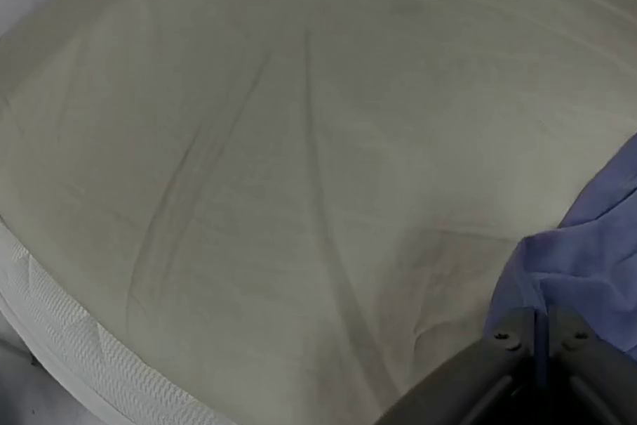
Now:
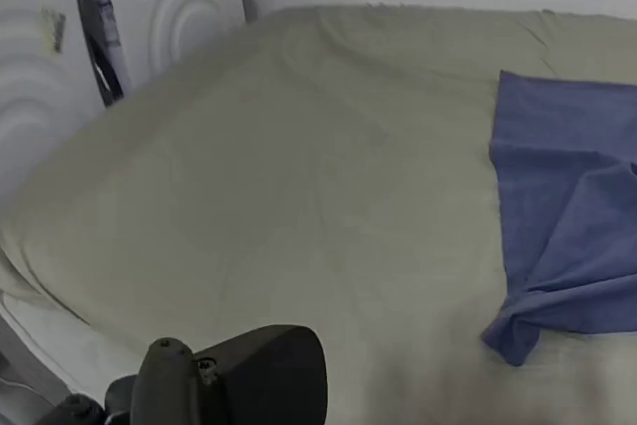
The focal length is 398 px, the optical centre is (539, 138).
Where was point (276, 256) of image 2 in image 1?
[232, 163]
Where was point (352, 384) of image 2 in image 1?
[319, 397]
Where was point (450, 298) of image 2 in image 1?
[482, 270]
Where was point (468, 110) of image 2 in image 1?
out of view
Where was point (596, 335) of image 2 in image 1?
out of view
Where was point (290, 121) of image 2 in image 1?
out of view
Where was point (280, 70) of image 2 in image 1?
out of view
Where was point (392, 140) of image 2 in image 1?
[422, 13]
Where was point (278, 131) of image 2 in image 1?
out of view
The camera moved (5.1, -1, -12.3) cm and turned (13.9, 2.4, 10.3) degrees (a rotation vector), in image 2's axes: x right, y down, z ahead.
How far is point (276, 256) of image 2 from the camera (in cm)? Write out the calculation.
Same point in image 1: (232, 163)
Lens distortion: too large to triangulate
Depth ≈ 30.1 cm
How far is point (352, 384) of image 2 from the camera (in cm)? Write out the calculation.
Same point in image 1: (319, 397)
Lens distortion: too large to triangulate
Depth ≈ 22.0 cm
